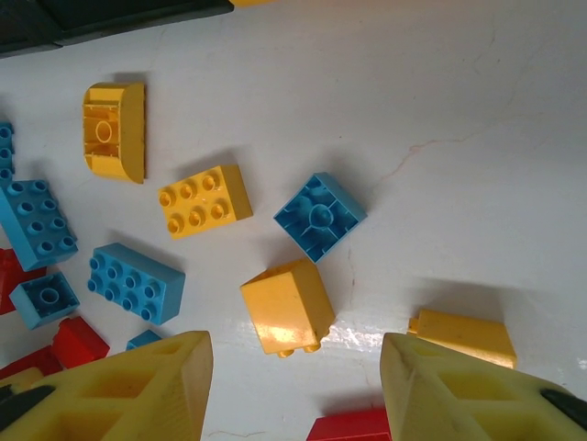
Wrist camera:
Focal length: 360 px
### Once the image is turned upside down by a half-turn rotation, is the yellow brick near (211,199) on the left or right of the blue lego near (321,215)?
(A) left
(B) right
B

### Does moving the yellow lego near (113,106) leftward, as the camera sees it, eat into the gap between it and the blue lego near (321,215)?
(A) no
(B) yes
A

### If the image were rotated 180 degrees, which side of the yellow brick near (211,199) would the yellow lego near (113,106) be on, right or left?
(A) right
(B) left
A

### With y growing downward, would a filter keeping objects whose y is smaller than the y of the yellow brick near (211,199) keep the yellow lego near (113,106)?
(A) no
(B) yes
B

